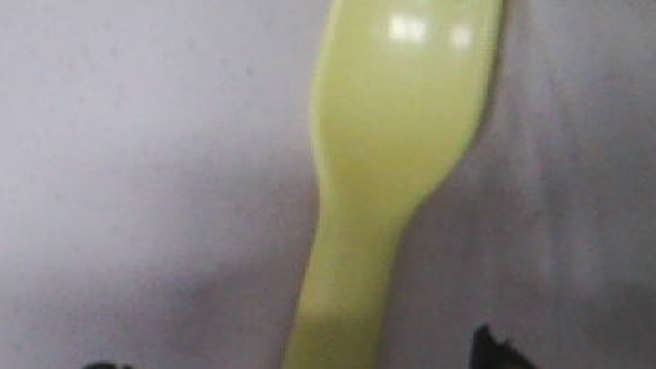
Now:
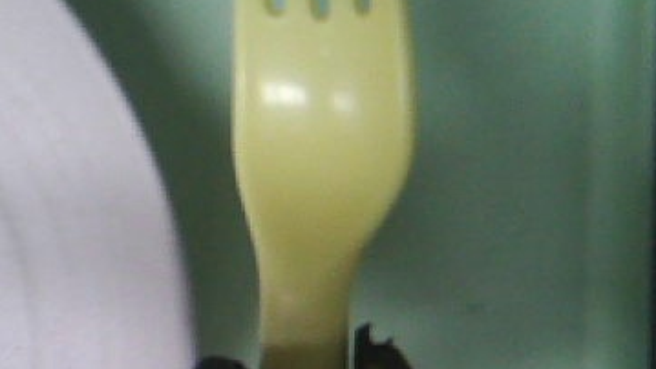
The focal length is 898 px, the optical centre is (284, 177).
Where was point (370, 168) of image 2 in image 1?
moved
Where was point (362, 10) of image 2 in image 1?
moved
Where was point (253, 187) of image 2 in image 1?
moved
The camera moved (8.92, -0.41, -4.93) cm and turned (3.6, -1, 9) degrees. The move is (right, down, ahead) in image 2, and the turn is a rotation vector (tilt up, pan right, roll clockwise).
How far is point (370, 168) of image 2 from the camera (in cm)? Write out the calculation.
Same point in image 1: it moved, so can't triangulate
Depth by eye ≈ 11.3 cm
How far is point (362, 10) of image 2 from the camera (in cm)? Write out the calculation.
Same point in image 1: it moved, so can't triangulate
Depth by eye ≈ 11.9 cm
